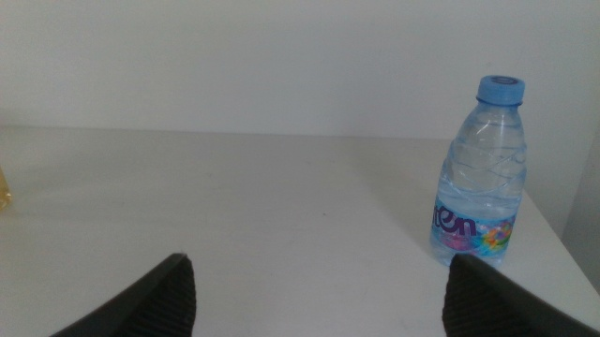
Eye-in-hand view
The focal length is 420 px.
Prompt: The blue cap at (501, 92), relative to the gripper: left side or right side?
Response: Right

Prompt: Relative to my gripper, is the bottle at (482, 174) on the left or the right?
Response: Right

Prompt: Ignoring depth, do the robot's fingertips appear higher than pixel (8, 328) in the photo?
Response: Yes

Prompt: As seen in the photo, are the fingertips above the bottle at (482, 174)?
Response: No

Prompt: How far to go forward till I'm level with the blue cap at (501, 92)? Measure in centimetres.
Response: 20.4 centimetres

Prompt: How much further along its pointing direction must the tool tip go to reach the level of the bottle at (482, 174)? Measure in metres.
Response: 0.204 metres

